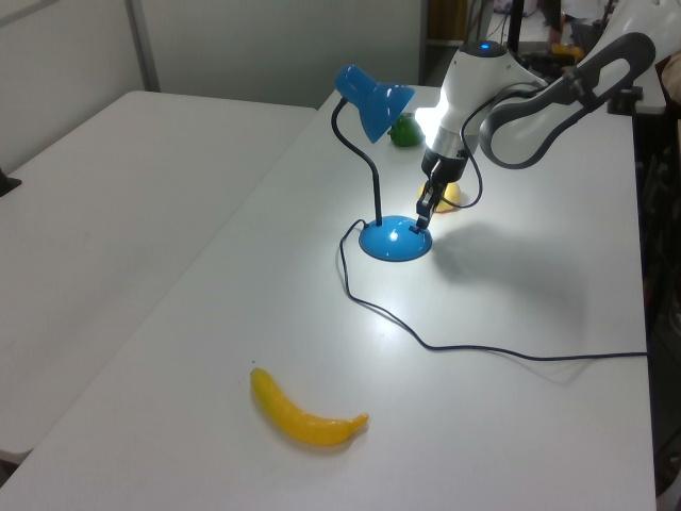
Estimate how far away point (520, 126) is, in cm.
91.4
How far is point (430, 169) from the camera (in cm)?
110.6
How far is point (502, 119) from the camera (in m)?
0.93
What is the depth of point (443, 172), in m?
1.10
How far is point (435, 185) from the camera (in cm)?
111.6
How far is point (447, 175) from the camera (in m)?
1.10
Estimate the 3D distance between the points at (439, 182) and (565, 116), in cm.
26.3
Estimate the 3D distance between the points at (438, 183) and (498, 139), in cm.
19.4
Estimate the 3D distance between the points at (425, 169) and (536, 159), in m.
0.22
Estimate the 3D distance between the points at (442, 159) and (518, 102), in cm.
20.0
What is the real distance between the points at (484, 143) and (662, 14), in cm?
27.7
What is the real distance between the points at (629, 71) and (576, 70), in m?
0.07
